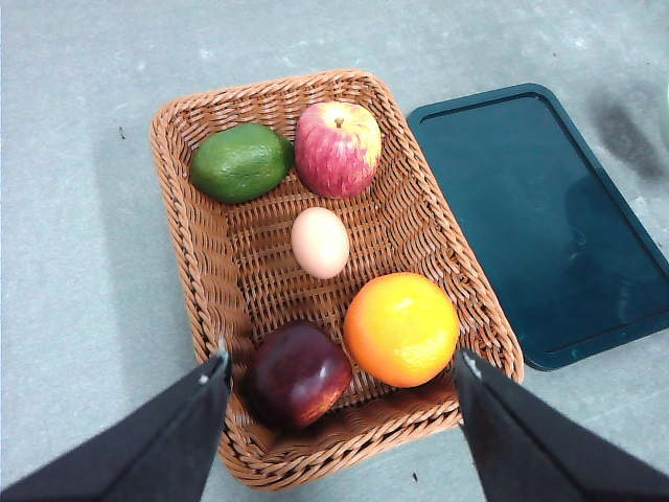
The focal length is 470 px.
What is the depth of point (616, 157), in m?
0.473
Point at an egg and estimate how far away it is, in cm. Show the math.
Position in the image: (319, 237)
Opposite edges: (319, 207), (319, 278)
Size in the image = 278 − 207 = 71 px
True size ≈ 5.5 cm
Depth = focal length × true size / size in the image = 470 × 5.5 / 71 = 36.4 cm
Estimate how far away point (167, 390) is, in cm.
10.3
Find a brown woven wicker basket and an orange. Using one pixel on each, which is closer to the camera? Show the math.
Brown woven wicker basket: pixel (247, 287), depth ≈ 37.1 cm
Orange: pixel (400, 323), depth ≈ 30.2 cm
Comparison: 30.2 < 37.1
Closer: orange
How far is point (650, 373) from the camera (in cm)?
37.5
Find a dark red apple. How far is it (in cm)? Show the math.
Position in the image: (300, 371)
Opposite edges: (259, 417), (327, 338)
Size in the image = √((327 − 259)² + (417 − 338)²) = 104 px
True size ≈ 6.3 cm
Depth = focal length × true size / size in the image = 470 × 6.3 / 104 = 28.5 cm
